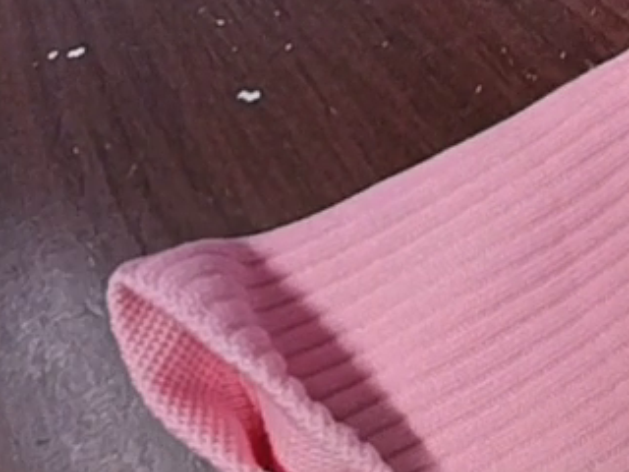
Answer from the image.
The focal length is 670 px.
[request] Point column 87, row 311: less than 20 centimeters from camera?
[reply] yes
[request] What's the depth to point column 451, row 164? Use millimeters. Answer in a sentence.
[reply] The camera is separated from point column 451, row 164 by 128 millimeters.
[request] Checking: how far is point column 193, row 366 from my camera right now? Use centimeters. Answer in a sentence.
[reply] Seen from the camera, point column 193, row 366 lies at a depth of 10.7 centimeters.
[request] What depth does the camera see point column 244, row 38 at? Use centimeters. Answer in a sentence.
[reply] The depth of point column 244, row 38 is 15.1 centimeters.
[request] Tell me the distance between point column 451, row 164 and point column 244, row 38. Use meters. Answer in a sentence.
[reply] Taking depth into account, point column 451, row 164 and point column 244, row 38 are 0.058 meters apart.
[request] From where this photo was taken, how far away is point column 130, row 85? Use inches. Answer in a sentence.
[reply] Measured from the camera, point column 130, row 85 is 5.9 inches away.
